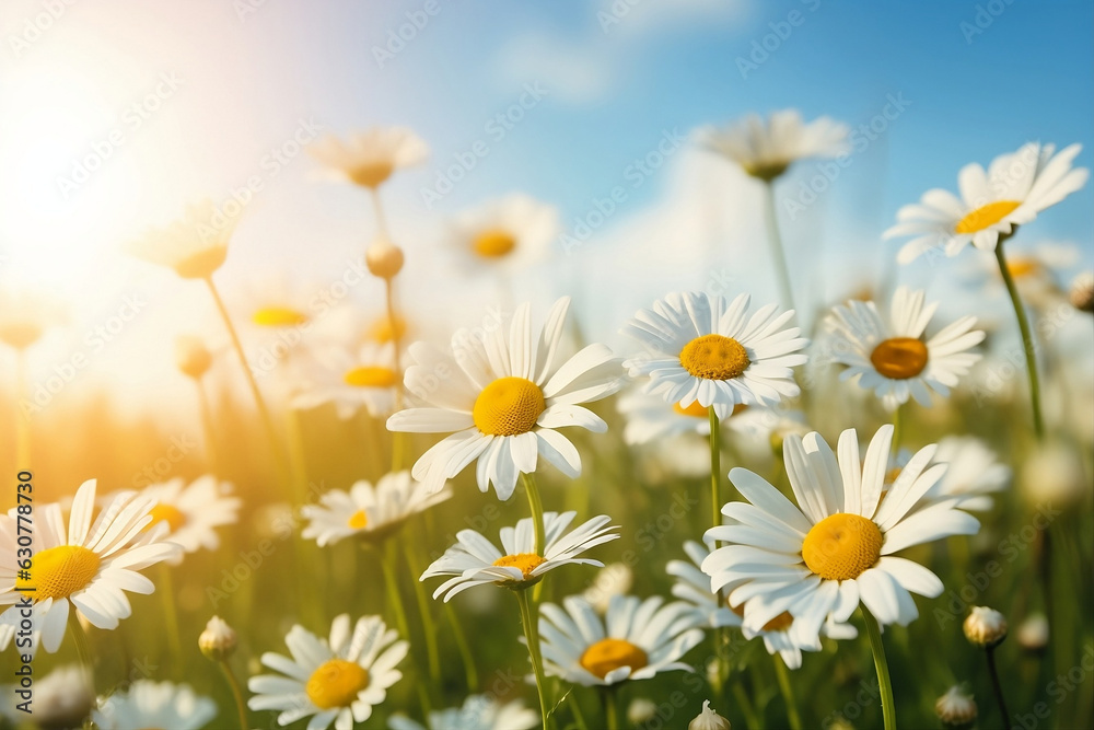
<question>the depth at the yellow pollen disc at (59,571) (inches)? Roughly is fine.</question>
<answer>9 inches</answer>
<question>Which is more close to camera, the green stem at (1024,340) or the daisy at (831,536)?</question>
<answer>The daisy</answer>
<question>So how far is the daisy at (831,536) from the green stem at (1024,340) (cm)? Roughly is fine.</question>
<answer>9 centimeters</answer>
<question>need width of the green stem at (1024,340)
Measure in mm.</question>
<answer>2 millimeters</answer>
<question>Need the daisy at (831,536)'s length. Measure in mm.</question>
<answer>44 millimeters</answer>
